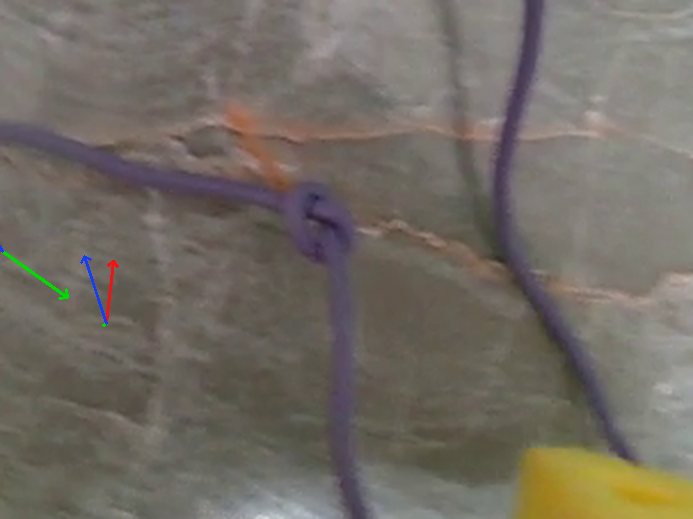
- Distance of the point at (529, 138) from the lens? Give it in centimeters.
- 9.3cm
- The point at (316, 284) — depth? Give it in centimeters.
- 9.3cm
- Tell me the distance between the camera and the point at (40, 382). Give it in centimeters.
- 9.0cm
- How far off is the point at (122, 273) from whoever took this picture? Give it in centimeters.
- 8.9cm
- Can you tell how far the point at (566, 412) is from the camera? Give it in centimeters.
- 10.4cm
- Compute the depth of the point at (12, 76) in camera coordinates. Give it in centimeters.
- 8.0cm
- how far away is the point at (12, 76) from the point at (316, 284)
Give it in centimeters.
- 3.7cm
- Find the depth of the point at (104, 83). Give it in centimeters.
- 8.3cm
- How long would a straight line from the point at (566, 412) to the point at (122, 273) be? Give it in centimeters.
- 5.0cm
